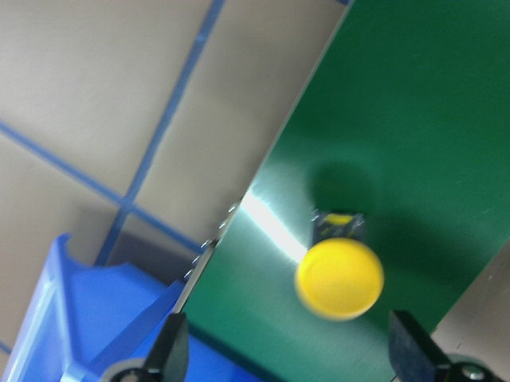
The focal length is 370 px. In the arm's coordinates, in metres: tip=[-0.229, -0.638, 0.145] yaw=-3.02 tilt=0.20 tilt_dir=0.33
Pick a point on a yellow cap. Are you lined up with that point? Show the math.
Yellow cap: at (339, 280)
Where the gripper would land: (302, 259)
Gap right in the picture ≈ 0.023 m
Gap up in the picture ≈ 0.004 m
Picture right, in the arm's axes = (cos(yaw), sin(yaw)) = (cos(-3.02), sin(-3.02)) = (-0.993, -0.121)
Picture up, in the arm's axes = (-sin(yaw), cos(yaw)) = (0.121, -0.993)
Move = gap right * picture right + gap up * picture up = 0.023 * (-0.993, -0.121) + 0.004 * (0.121, -0.993) = (-0.022, -0.007) m
Target = tip + move = (-0.229, -0.638) + (-0.022, -0.007) = (-0.251, -0.645) m
Length of the move = sqrt((-0.022)^2 + (-0.007)^2) = 0.023 m
Lined up (within 0.02 m)? 0.023 >= 0.02, so no
